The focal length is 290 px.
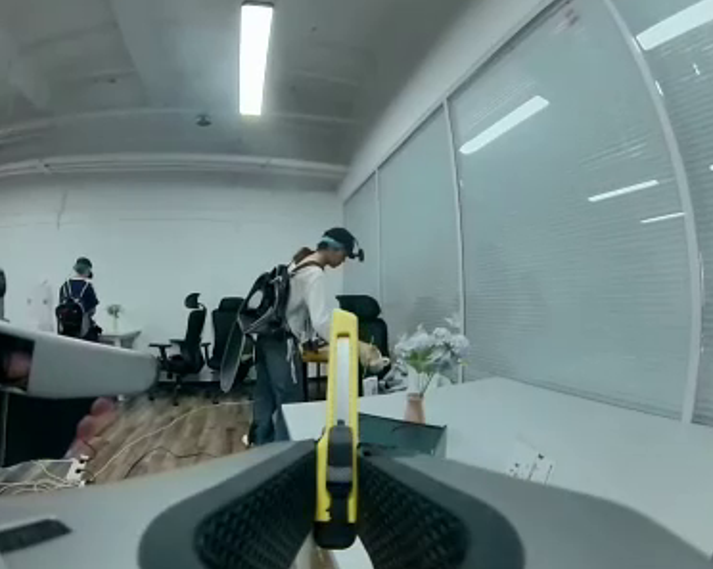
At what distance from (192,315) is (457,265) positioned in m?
2.759

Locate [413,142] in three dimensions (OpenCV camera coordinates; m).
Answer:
(0.442, -1.092, 2.107)

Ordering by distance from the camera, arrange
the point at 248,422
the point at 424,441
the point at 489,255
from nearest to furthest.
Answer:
the point at 424,441, the point at 489,255, the point at 248,422

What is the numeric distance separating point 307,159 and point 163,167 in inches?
72.16

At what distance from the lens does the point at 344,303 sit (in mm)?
1779

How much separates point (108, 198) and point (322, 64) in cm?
319.0

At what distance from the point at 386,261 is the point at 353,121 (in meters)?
1.768

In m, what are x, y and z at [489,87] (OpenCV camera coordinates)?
(0.723, -1.060, 1.332)

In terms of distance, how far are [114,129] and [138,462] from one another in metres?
3.869

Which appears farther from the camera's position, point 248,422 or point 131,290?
point 131,290

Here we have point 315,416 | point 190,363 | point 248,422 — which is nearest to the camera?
point 315,416

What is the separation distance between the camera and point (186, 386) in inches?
122.00

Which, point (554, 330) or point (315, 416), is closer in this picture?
point (315, 416)

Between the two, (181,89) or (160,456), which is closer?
(160,456)

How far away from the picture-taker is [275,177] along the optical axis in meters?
3.734

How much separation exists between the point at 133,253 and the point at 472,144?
385.6cm

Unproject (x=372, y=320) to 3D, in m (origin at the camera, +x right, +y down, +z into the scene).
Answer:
(0.109, 0.240, 1.891)

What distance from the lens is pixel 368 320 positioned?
1874 mm

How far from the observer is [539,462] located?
363mm

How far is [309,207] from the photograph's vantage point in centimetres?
383.1

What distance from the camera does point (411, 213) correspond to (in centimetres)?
215.5

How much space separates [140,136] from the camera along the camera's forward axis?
292.6 cm

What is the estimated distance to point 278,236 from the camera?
3676mm
